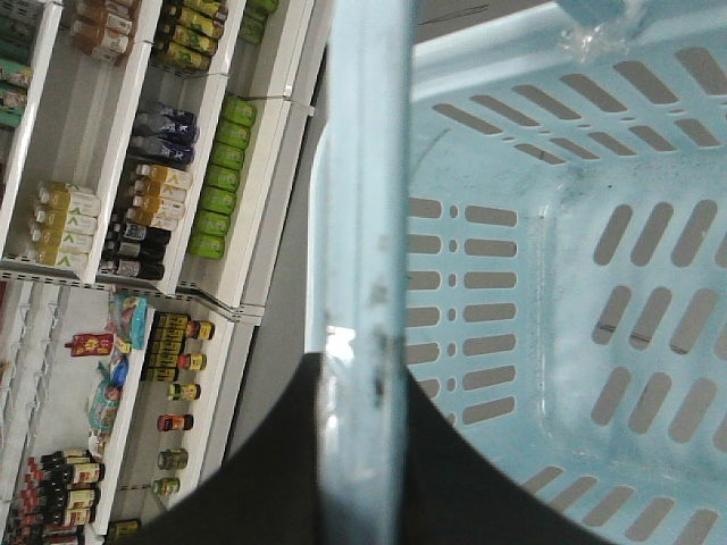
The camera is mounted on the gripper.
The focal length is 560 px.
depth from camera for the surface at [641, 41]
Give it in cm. 16.2 centimeters, roughly.
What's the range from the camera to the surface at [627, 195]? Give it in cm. About 29.1 centimeters.
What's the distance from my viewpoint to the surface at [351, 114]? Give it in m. Looks like 0.083 meters.
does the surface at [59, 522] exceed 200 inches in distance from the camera No
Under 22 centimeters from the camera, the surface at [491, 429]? No
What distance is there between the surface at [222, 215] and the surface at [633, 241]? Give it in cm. Looks like 219.2 centimeters.
